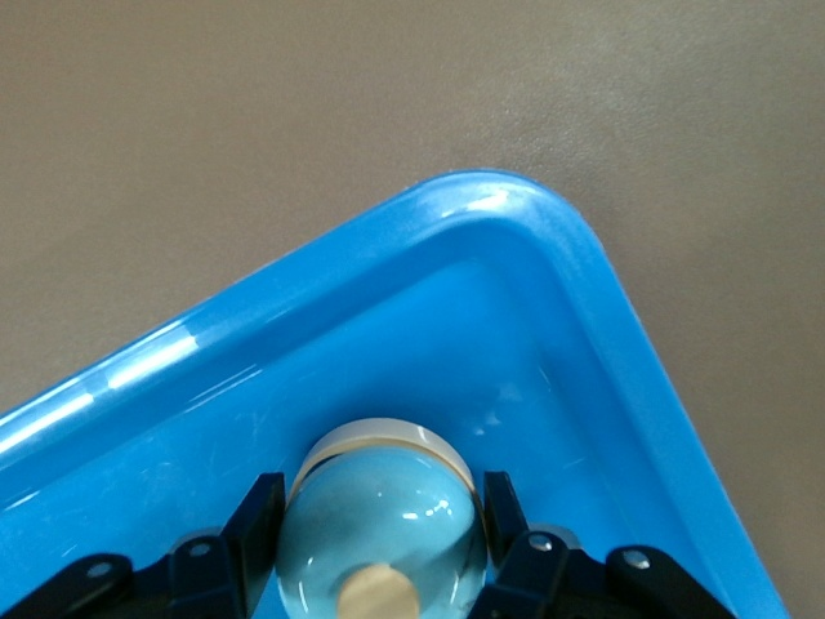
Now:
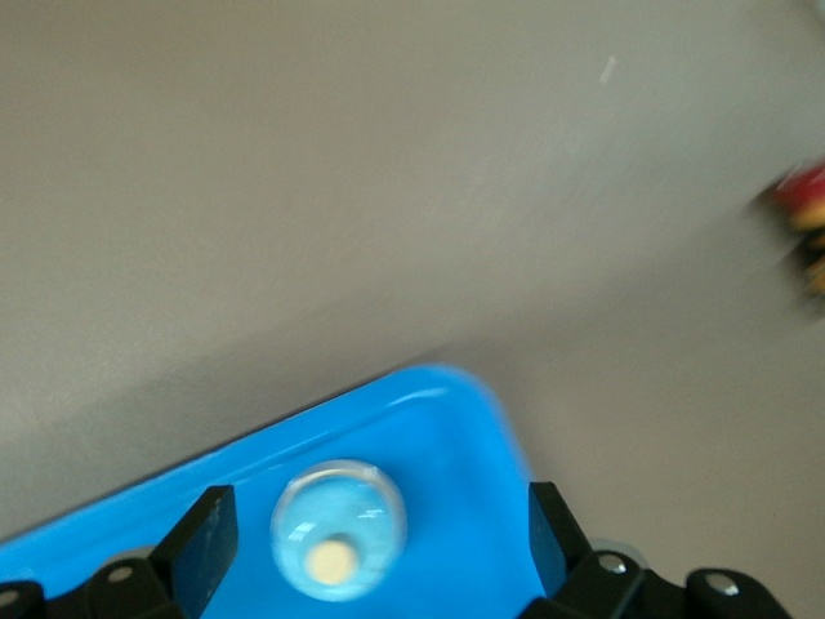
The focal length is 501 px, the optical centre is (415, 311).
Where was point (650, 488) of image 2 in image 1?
out of view
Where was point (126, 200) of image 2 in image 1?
out of view
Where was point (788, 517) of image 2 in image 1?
out of view
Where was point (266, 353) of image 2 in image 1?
[211, 202]
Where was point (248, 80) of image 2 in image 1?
out of view
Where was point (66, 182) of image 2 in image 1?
out of view
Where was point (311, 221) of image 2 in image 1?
out of view
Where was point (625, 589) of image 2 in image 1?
on the gripper
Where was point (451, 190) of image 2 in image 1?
out of view
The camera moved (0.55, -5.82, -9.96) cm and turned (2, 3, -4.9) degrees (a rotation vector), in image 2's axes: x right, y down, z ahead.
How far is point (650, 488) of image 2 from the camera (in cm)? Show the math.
Same point in image 1: out of view, so can't triangulate
Depth by eye ≈ 27.4 cm
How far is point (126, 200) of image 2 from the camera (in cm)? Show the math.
Same point in image 1: out of view, so can't triangulate
Depth by eye ≈ 25.3 cm
